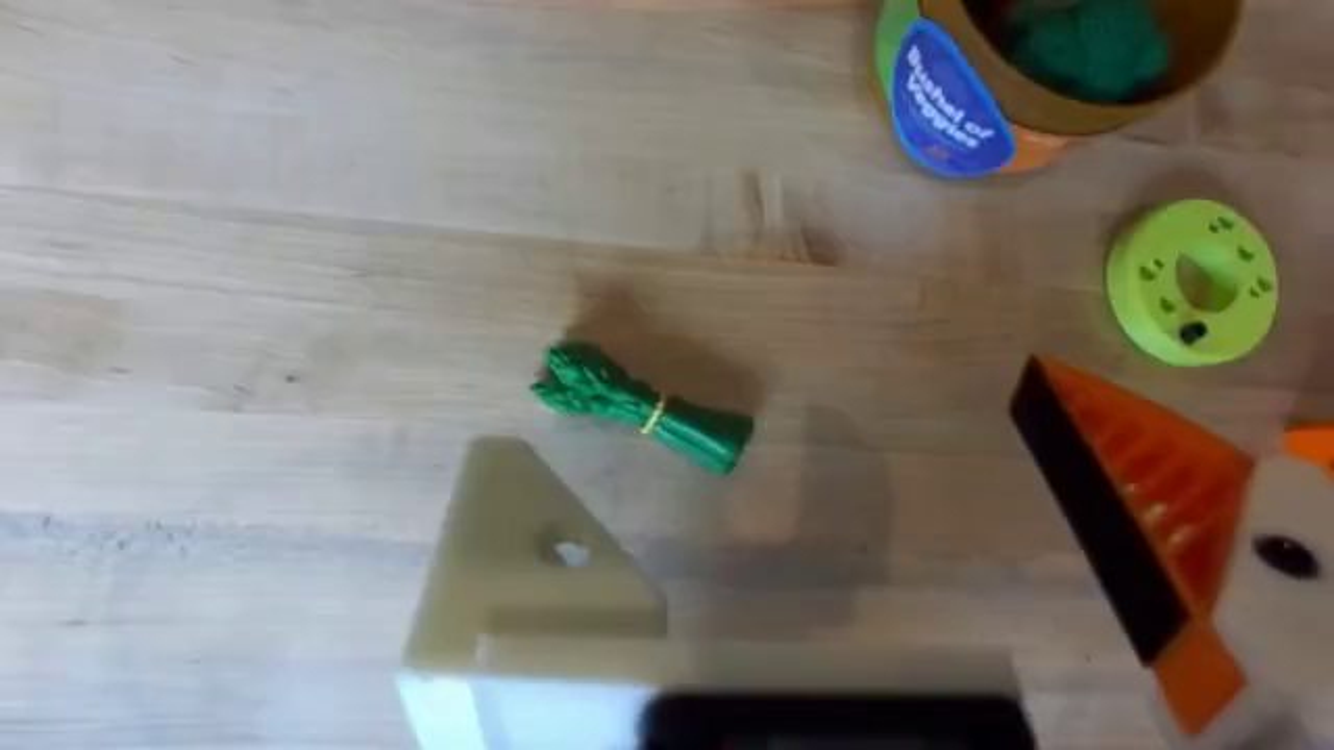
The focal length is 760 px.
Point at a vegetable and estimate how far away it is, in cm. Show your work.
Position in the image: (634, 409)
Opposite edges: (545, 365), (742, 451)
Size in the image = sqrt((742 - 545)**2 + (451 - 365)**2) = 215 px
Actual size ~ 9.4 cm
Depth = focal length * actual size / size in the image = 760 * 9.4 / 215 = 33.2 cm
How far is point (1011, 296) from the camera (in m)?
0.397
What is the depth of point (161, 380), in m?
0.323
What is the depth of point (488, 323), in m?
0.349
